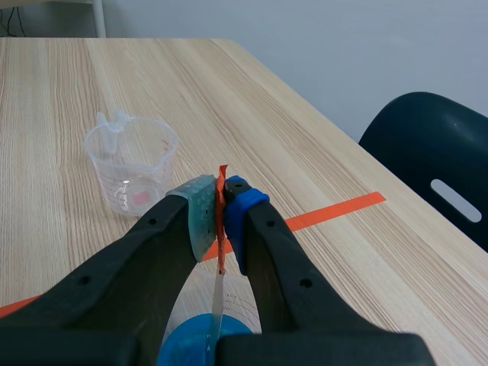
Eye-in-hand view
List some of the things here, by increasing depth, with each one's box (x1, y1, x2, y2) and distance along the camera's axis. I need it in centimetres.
- clear plastic measuring cup: [84, 111, 178, 216], 37.1 cm
- orange tape strip: [0, 192, 386, 317], 38.1 cm
- dark plastic chair: [359, 92, 488, 252], 61.3 cm

